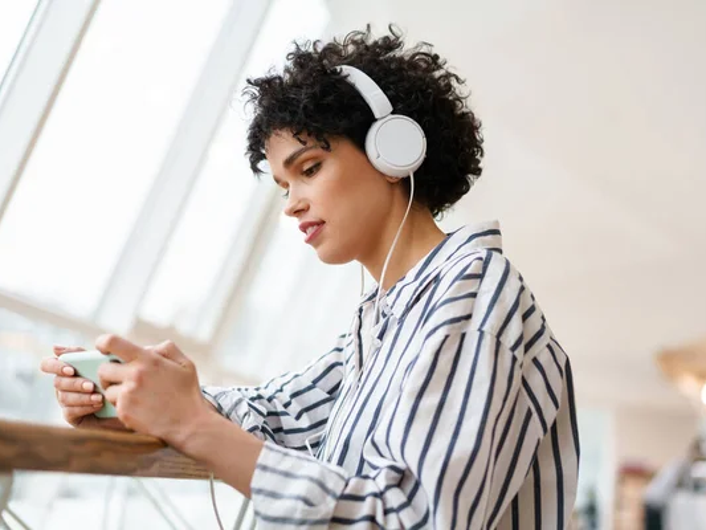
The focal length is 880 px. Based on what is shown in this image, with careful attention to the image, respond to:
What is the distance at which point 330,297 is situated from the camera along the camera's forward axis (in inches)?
313

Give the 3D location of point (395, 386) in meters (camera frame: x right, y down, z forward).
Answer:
(0.05, 0.14, 1.02)

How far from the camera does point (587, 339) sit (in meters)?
10.8

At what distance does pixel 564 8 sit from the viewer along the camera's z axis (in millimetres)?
4456

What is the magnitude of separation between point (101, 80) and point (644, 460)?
15.1m

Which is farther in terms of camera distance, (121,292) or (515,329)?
(121,292)

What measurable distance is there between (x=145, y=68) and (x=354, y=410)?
3.00m

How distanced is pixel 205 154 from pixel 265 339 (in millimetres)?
3005

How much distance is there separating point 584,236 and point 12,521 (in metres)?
7.25

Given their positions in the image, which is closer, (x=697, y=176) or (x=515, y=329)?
(x=515, y=329)

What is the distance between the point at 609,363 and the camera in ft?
40.4

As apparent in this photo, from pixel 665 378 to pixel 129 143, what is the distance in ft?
34.2

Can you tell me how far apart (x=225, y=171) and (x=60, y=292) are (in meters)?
1.48

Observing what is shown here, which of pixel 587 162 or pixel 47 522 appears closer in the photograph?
pixel 47 522

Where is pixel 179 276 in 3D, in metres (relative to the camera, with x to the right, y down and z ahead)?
(-0.96, 0.06, 4.91)

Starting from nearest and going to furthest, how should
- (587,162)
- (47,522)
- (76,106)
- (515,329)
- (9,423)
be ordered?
1. (9,423)
2. (47,522)
3. (515,329)
4. (76,106)
5. (587,162)

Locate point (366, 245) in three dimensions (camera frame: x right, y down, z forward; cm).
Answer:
(2, -3, 132)

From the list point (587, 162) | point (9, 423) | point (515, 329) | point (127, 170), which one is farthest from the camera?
point (587, 162)

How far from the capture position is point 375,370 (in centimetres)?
111

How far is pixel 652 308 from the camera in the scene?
9.58 metres

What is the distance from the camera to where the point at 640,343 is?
10673mm

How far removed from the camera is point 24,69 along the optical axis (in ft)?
9.56

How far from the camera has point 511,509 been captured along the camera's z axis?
1.07 m
